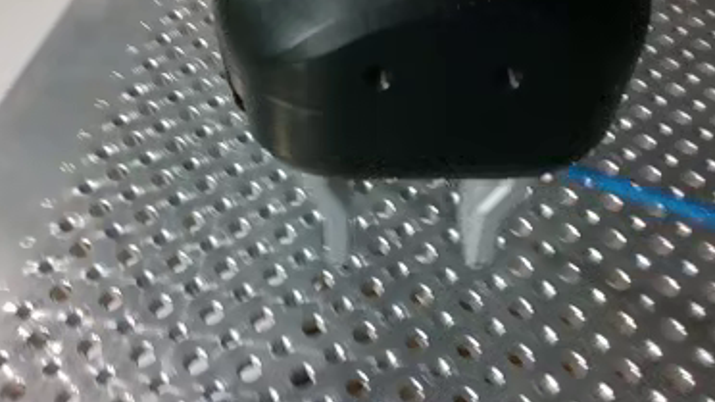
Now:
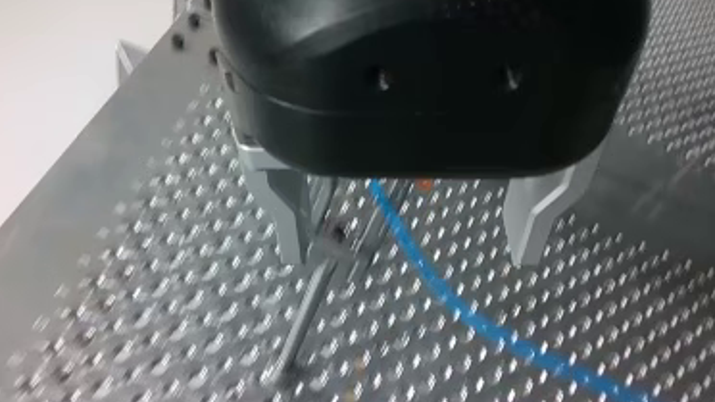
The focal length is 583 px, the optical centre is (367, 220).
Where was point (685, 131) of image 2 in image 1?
out of view
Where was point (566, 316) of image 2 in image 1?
[677, 65]
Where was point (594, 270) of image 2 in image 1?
[703, 14]
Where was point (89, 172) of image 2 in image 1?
[88, 19]
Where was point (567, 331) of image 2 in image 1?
[683, 82]
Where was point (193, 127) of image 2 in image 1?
out of view
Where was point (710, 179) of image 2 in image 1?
out of view
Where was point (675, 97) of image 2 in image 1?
out of view
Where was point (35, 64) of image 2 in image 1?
out of view
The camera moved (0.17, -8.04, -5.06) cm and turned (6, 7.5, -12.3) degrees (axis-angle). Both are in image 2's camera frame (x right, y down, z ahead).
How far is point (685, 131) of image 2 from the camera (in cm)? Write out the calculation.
In image 1: out of view, so can't triangulate
Estimated depth ≈ 57.2 cm
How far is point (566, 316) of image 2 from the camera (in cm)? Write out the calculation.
In image 1: (677, 65)
Lens distortion: small
With the camera's turn undone = (677, 65) rotated by (-6, -7.5, 12.3) degrees = (599, 192)
Disparity in y = 192 - 316 = -124 px
Pixels from centre = 192 - 220 = -28 px
Depth = (focal length × move down - pixels from centre × move ahead) / disparity = (583 × (-8.04) - (-28) × (-5.06)) / (-124) = (-4687.32 - 141.68) / (-124) = -4829 / (-124) = 38.9 cm
